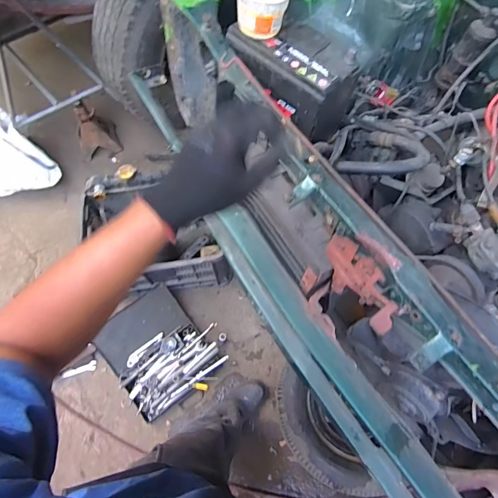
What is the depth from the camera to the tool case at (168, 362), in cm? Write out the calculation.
Edges: (124, 388), (214, 323)
Actual size across the line of sight ~ 42.2 cm
Size in pixels = sqrt((214 - 124)**2 + (388 - 323)**2) = 111 px
Focal length ~ 380 px
Depth = focal length * actual size / size in pixels = 380 * 42.2 / 111 = 144.5 cm
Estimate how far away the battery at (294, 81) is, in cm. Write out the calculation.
Edges: (234, 23), (332, 135)
Actual size across the line of sight ~ 29.8 cm
Size in pixels = sqrt((332 - 234)**2 + (135 - 23)**2) = 149 px
Depth = focal length * actual size / size in pixels = 380 * 29.8 / 149 = 76.0 cm
